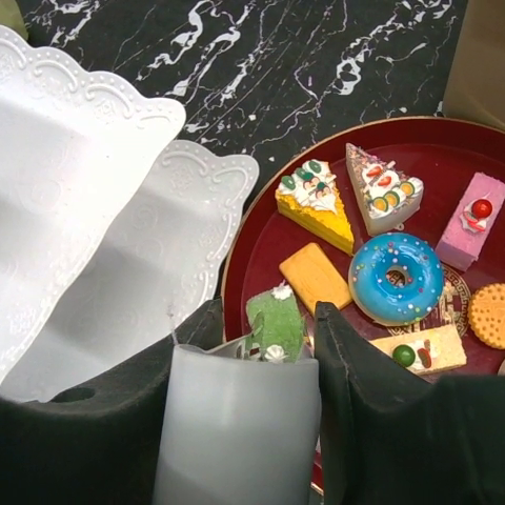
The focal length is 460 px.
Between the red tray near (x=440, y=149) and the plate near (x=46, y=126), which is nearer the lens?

the plate

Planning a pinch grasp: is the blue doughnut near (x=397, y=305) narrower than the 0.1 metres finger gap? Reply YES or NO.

YES

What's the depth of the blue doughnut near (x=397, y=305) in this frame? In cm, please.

~31.5 centimetres

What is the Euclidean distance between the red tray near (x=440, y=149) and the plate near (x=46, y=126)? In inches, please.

~11.6 inches

